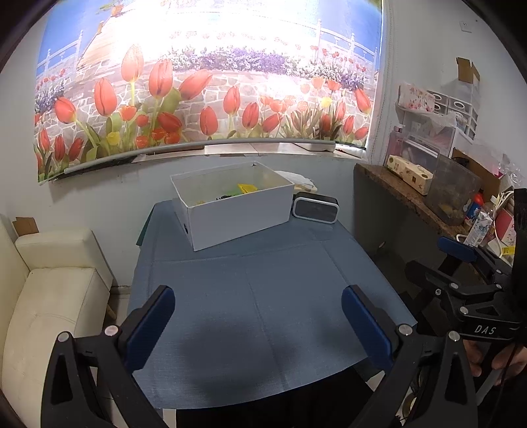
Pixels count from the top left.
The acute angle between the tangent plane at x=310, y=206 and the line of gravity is 3°.
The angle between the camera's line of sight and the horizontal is 32°.
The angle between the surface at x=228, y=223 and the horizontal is 89°.
